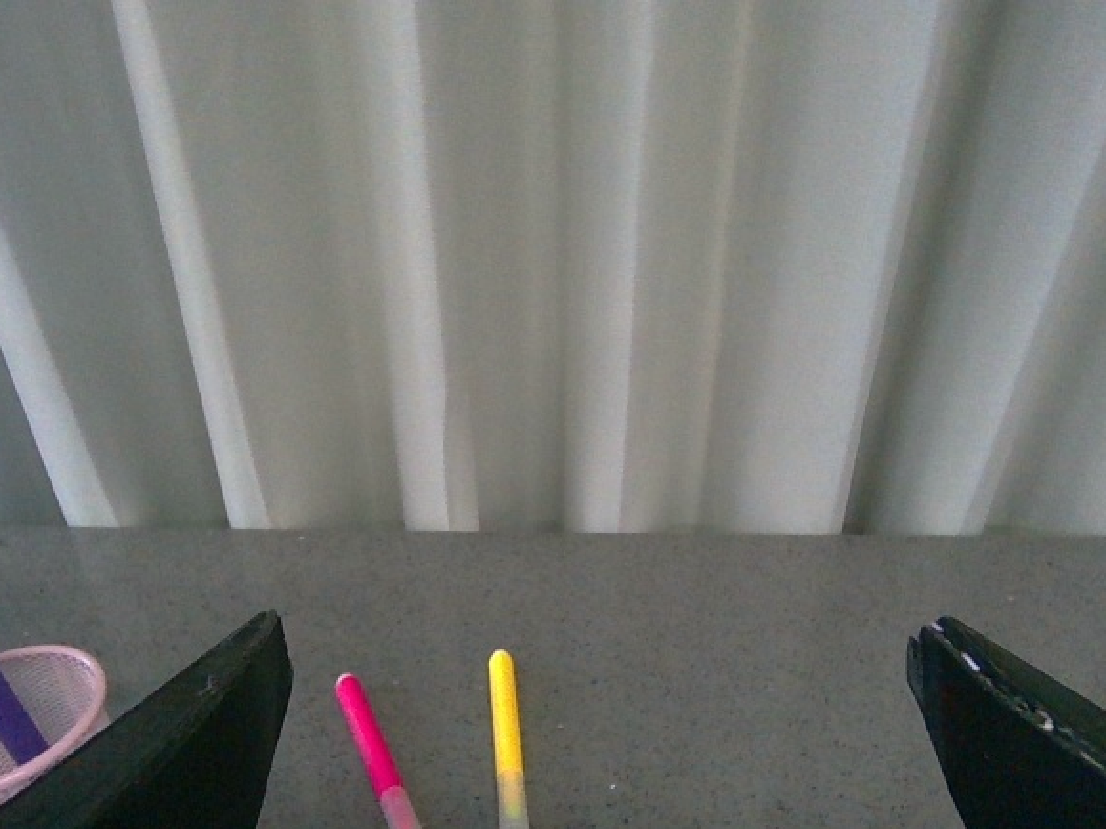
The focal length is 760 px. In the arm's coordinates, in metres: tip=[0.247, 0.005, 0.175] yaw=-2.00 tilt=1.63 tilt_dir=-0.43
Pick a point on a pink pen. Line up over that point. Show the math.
Pink pen: at (379, 763)
Where the gripper would land: below the picture
Error right in the picture ≈ -0.098 m
Error up in the picture ≈ 0.222 m
Picture right, in the arm's axes = (cos(yaw), sin(yaw)) = (cos(-2.00), sin(-2.00)) = (-0.416, -0.909)
Picture up, in the arm's axes = (-sin(yaw), cos(yaw)) = (0.909, -0.416)
Move = error right * picture right + error up * picture up = -0.098 * (-0.416, -0.909) + 0.222 * (0.909, -0.416) = (0.243, -0.003) m
Goal = tip + move = (0.247, 0.005) + (0.243, -0.003) = (0.490, 0.002) m
Distance to move = sqrt(0.243^2 + (-0.003)^2) = 0.243 m
Already lined up (within 0.02 m)? 0.243 >= 0.02, so no
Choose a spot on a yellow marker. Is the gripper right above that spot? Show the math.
Yellow marker: at (507, 726)
Where the gripper would land: below the picture
Error right in the picture ≈ -0.027 m
Error up in the picture ≈ 0.245 m
Picture right, in the arm's axes = (cos(yaw), sin(yaw)) = (cos(-2.00), sin(-2.00)) = (-0.416, -0.909)
Picture up, in the arm's axes = (-sin(yaw), cos(yaw)) = (0.909, -0.416)
Move = error right * picture right + error up * picture up = -0.027 * (-0.416, -0.909) + 0.245 * (0.909, -0.416) = (0.234, -0.077) m
Goal = tip + move = (0.247, 0.005) + (0.234, -0.077) = (0.481, -0.072) m
Distance to move = sqrt(0.234^2 + (-0.077)^2) = 0.246 m
Lined up (within 0.02 m)? 0.246 >= 0.02, so no
